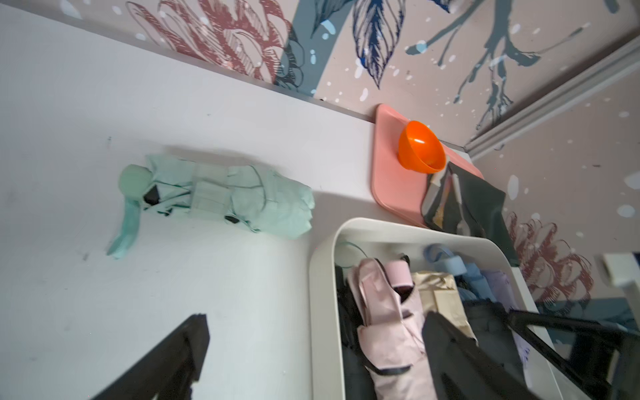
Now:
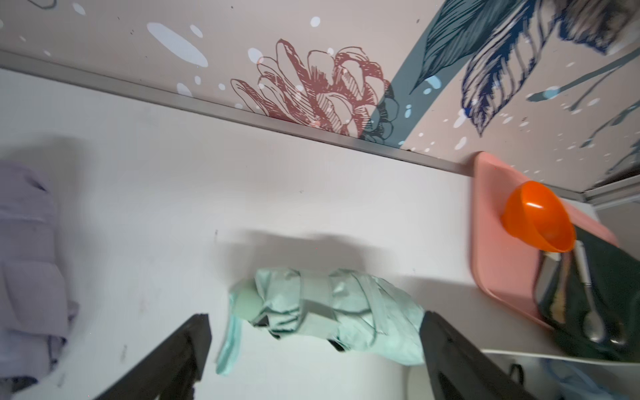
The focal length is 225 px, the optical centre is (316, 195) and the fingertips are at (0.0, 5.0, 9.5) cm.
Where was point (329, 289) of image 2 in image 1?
[224, 172]
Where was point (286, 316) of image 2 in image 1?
[177, 188]
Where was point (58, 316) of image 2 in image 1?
out of view
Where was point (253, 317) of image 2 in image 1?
[142, 190]
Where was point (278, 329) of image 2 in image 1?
[171, 204]
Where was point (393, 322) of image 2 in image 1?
[283, 194]
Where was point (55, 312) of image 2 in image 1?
out of view
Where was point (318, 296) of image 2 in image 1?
[212, 176]
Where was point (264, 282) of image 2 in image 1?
[155, 160]
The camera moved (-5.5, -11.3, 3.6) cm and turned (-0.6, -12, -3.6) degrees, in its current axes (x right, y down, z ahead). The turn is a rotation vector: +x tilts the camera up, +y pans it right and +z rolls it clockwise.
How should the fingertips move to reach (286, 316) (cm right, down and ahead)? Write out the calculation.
Match in image 1: (177, 188)
Lens distortion: small
With the camera's turn undone = (177, 188) rotated by (0.6, 12, 3.6) degrees = (236, 180)
Shift in y = 180 - 316 = -136 px
Pixels from centre = 180 - 195 = -15 px
Depth = (focal length * move down - pixels from centre * move ahead) / shift = (225 * (-11.3) - (-15) * 3.6) / (-136) = (-2542.5 - (-54)) / (-136) = -2488.5 / (-136) = 18.3 cm
Right of the camera ~ -2.4 cm
Down from the camera ~ 9.2 cm
Offset = (right, down, depth) - fingertips = (-2.4, 9.2, 18.3) - (0.0, 5.0, 9.5) = (-2.4, 4.2, 8.8) cm
Would the fingertips close on that exact spot? no
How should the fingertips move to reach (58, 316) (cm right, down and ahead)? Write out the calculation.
Match in image 1: out of view, so can't triangulate
Depth by eye ~ 16.7 cm
Right of the camera ~ -19.3 cm
Down from the camera ~ 8.5 cm
Offset = (right, down, depth) - fingertips = (-19.3, 8.5, 16.7) - (0.0, 5.0, 9.5) = (-19.3, 3.5, 7.2) cm
Would the fingertips close on that exact spot? no
